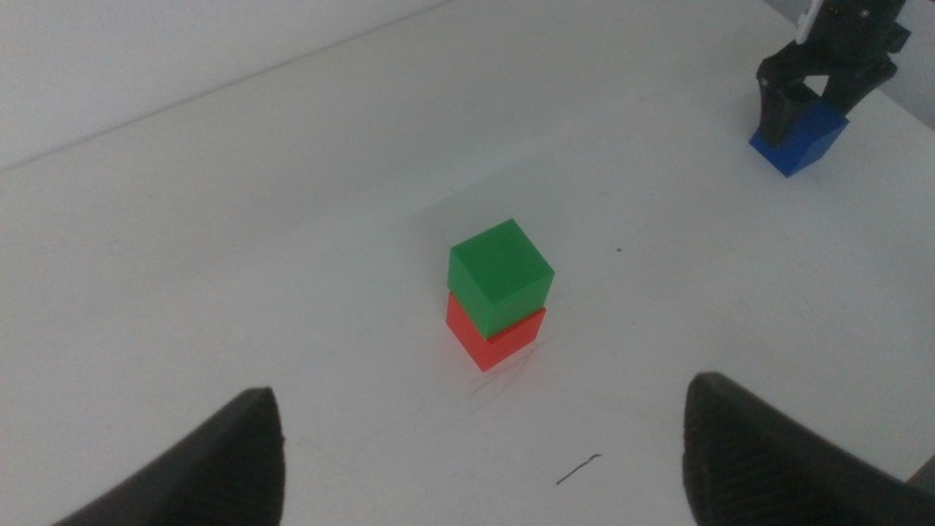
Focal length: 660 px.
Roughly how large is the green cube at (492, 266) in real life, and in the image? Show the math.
True size ≈ 6.5 cm
Opposite edges: (474, 238), (525, 316)
Size in pixels = √((525 - 474)² + (316 - 238)²) = 93 px
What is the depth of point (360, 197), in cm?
58.6
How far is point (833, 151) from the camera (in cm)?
63.1
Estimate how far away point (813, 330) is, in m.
0.53
